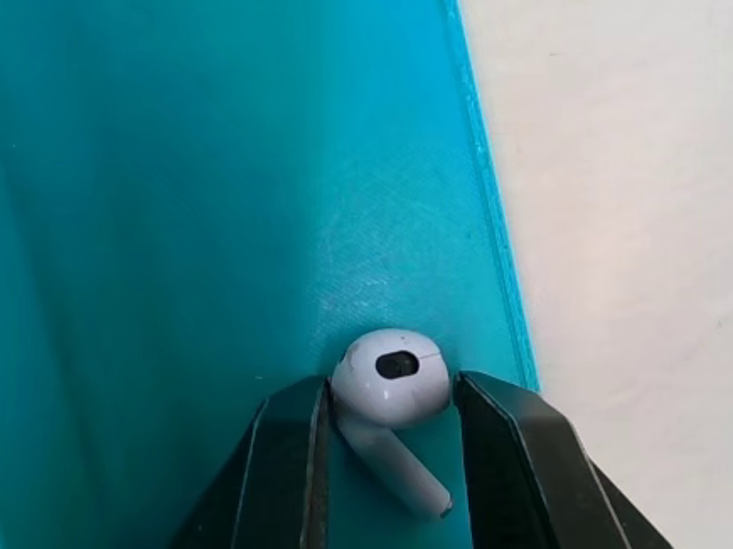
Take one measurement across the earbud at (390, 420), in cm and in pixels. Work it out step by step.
Real span ≈ 2.4 cm
Edges: (390, 329), (390, 492)
Span in the image = 492 − 329 = 163 px
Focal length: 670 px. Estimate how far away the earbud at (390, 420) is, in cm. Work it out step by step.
Depth = focal length × real span ÷ span in the image = 670 × 2.4 ÷ 163 = 9.9 cm
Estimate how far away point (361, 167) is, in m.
0.108
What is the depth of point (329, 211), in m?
0.108
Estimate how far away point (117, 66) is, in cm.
10.3
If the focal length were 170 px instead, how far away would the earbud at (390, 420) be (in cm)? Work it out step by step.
Depth = focal length × real span ÷ span in the image = 170 × 2.4 ÷ 163 = 2.5 cm
